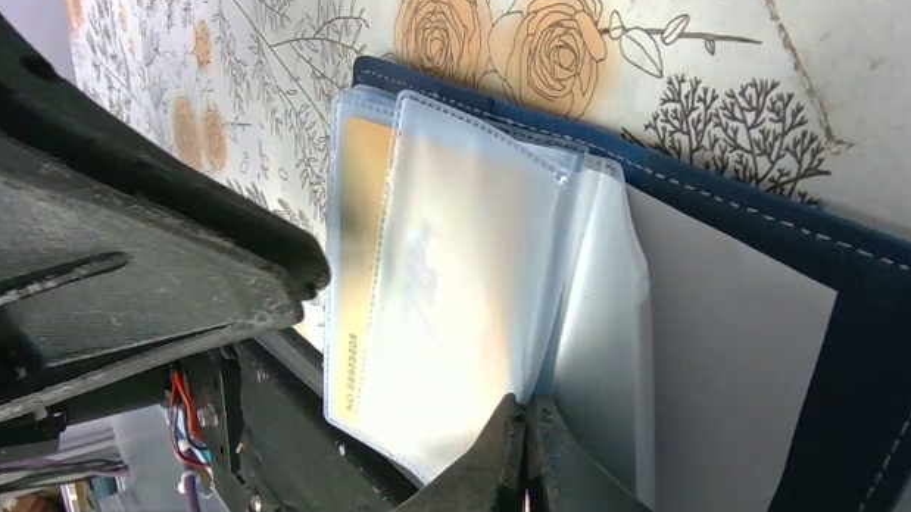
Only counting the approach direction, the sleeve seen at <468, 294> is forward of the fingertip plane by 0.7 inches.
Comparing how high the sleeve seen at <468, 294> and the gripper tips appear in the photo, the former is higher.
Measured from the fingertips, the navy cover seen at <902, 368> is 3.2 inches away.
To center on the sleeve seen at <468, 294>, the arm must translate left.
